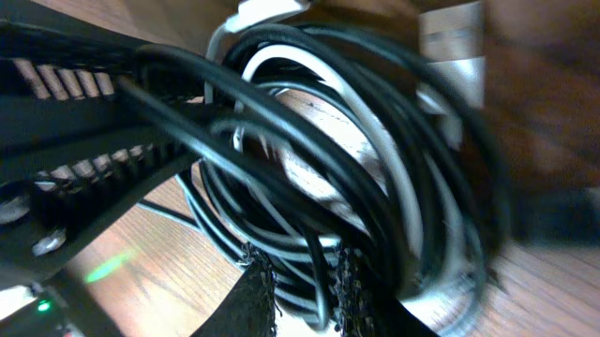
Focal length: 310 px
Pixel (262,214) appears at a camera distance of 121 millimeters.
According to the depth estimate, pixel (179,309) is 235 millimeters from the camera.
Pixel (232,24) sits 106 millimeters from the camera.
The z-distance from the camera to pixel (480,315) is 97 millimeters.
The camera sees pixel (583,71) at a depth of 63 millimeters.
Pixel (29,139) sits 66 millimeters from the camera.
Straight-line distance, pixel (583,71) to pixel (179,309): 264 millimeters.
